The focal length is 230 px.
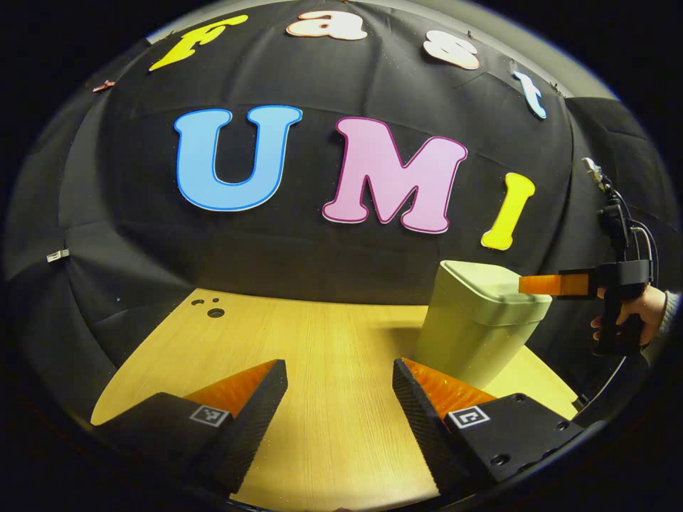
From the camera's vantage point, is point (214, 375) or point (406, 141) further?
point (406, 141)

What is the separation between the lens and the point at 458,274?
1.224 feet

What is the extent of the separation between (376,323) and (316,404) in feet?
1.126

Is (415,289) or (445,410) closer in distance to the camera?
(445,410)

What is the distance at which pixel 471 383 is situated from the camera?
1.161ft

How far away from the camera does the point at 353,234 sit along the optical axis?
59.0cm

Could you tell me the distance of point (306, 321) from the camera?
0.609m

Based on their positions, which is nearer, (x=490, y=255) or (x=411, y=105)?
(x=411, y=105)

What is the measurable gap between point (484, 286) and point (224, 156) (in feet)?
2.013

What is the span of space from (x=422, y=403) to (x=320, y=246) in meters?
0.530

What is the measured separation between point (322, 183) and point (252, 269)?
32.8 centimetres

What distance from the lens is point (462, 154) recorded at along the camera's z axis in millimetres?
511

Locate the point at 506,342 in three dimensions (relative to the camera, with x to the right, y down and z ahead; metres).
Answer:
(0.305, 0.177, 0.308)

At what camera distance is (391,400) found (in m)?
0.366

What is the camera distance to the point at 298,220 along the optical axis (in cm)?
55.0

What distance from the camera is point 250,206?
1.666ft

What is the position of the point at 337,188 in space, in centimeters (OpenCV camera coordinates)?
(-0.9, -18.6, 52.6)

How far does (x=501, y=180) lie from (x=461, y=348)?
57.3 cm

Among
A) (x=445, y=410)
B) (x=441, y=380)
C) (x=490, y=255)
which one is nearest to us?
(x=445, y=410)

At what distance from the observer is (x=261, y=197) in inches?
19.80

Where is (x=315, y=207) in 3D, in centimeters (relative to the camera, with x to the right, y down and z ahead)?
(-6.3, -13.5, 54.2)

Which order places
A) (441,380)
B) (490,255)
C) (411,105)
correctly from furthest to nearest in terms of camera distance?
(490,255), (411,105), (441,380)

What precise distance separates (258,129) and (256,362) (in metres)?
0.599
